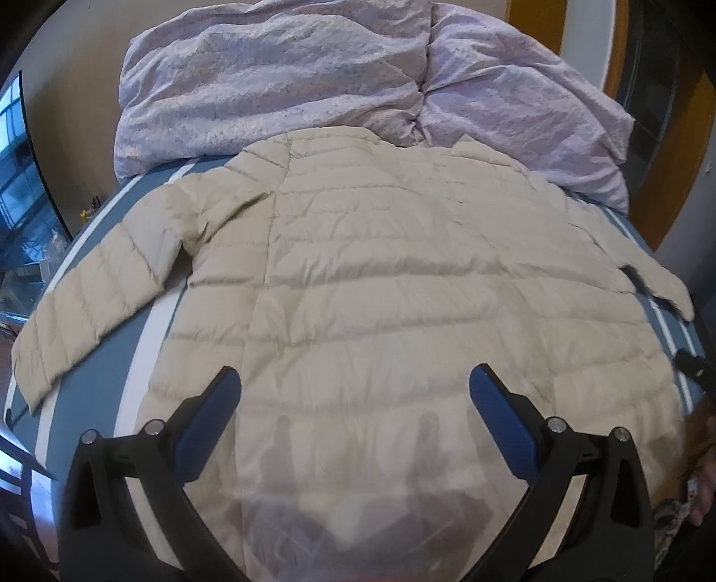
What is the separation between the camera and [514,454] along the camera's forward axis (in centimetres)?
6.7

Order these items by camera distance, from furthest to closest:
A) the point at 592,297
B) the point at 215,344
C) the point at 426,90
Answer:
the point at 426,90
the point at 592,297
the point at 215,344

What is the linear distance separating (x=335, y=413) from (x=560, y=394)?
0.159m

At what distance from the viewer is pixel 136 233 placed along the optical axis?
232mm

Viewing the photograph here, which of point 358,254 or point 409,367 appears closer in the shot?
point 409,367

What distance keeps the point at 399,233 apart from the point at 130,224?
1.032ft

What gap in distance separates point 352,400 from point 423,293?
92mm

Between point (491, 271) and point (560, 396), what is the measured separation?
0.118 meters

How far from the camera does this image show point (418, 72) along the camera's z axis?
1.236 feet

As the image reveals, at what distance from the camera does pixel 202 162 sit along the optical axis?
40.3cm

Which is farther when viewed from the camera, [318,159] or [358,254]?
[318,159]

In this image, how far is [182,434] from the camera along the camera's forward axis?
6.4 centimetres

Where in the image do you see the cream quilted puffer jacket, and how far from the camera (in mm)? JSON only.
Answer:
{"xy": [381, 278], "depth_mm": 207}

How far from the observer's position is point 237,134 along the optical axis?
15.07 inches

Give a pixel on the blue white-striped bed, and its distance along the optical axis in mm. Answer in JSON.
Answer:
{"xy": [148, 340], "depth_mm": 183}

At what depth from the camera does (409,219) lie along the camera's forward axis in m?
0.253

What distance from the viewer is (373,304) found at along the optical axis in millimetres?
192

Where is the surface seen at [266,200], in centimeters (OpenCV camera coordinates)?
(-9.7, -10.2, 27.8)

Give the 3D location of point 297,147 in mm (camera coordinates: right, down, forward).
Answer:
(-83, -208, 345)

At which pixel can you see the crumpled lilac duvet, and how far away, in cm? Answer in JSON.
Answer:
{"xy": [278, 76], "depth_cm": 34.0}
